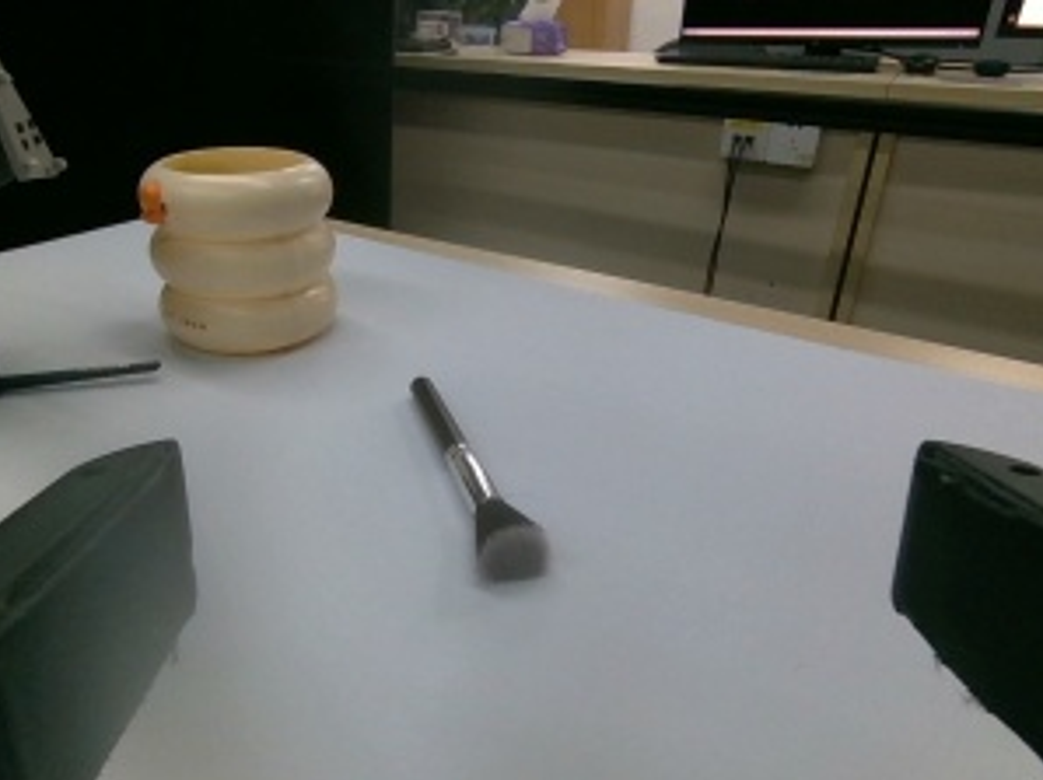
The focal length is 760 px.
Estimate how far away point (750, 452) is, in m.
0.341
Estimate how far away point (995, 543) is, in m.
0.075
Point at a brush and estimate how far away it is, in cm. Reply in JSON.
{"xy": [509, 533], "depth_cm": 26.0}
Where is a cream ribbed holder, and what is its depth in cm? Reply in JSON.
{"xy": [236, 201], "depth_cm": 38.2}
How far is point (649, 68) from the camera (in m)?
1.438
